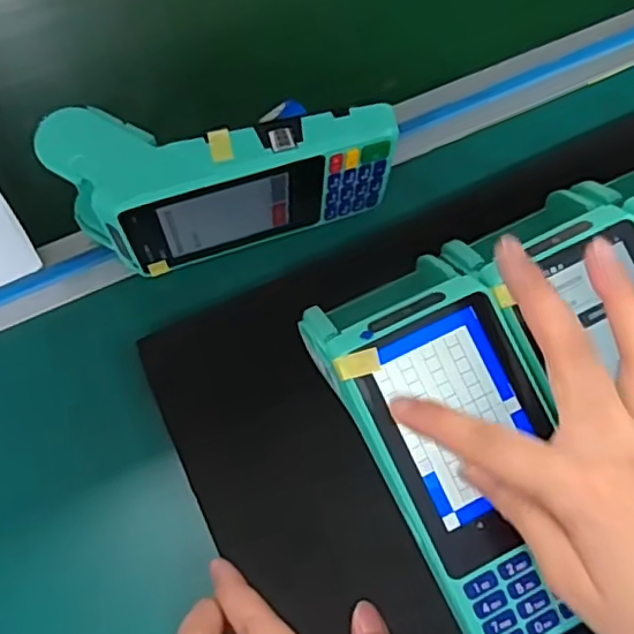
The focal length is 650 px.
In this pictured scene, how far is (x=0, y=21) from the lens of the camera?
2.463 ft

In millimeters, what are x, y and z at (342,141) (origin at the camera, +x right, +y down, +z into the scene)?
(12, -84, 313)

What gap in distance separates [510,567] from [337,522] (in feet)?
0.252

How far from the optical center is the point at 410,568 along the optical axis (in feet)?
0.959

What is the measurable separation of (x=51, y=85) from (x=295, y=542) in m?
0.718

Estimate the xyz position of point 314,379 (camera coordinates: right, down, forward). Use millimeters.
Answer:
(-1, 30, 310)

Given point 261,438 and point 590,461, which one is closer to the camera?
point 590,461

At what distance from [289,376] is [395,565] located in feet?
0.320

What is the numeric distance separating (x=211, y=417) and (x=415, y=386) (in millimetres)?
99

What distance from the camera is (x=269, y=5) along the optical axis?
870 millimetres

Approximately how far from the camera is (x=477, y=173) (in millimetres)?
409

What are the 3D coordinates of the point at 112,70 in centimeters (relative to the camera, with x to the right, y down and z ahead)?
(-26.5, -31.9, 84.8)

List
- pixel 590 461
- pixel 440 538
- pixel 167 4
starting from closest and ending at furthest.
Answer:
1. pixel 590 461
2. pixel 440 538
3. pixel 167 4

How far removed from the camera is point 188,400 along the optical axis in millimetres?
312

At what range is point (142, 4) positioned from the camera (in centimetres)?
82.3

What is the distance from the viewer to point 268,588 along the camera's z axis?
291 millimetres

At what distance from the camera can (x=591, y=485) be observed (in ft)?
0.718

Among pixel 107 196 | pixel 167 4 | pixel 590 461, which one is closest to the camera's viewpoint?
pixel 590 461

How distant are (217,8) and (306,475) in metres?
0.743

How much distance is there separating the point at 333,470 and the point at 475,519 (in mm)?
68

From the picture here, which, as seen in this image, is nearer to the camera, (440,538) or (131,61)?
(440,538)

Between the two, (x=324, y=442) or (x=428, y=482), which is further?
(x=324, y=442)

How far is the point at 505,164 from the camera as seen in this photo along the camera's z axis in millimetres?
415
